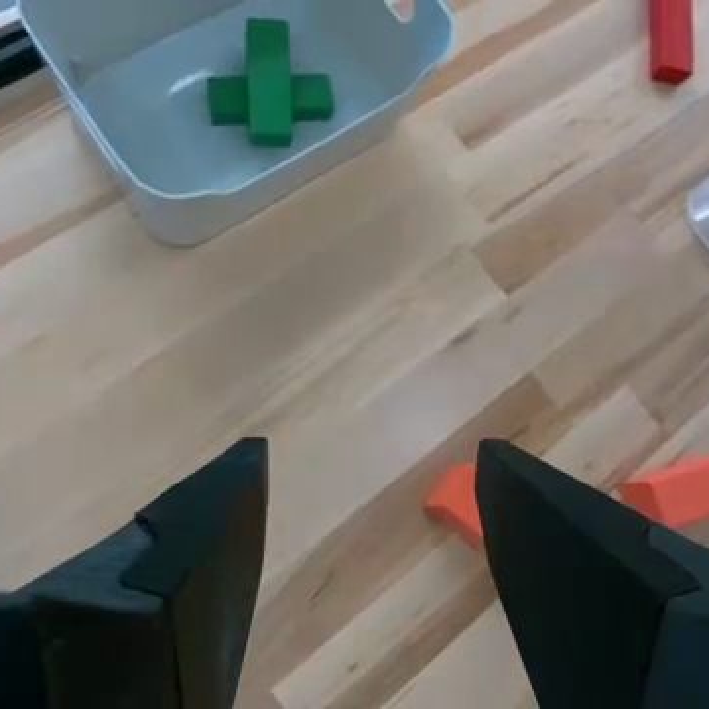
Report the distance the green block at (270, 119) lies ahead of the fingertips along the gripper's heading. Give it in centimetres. 29.3 cm.
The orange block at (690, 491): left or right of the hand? Right.
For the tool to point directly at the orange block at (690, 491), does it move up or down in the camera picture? Down.
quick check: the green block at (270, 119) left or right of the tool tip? Left.
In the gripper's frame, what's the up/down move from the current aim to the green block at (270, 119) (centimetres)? 6.1 cm up.
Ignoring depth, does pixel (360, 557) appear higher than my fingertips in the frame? No.
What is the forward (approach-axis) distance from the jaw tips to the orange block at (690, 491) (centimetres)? 21.6 cm.
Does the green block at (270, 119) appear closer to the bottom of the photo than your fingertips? No.
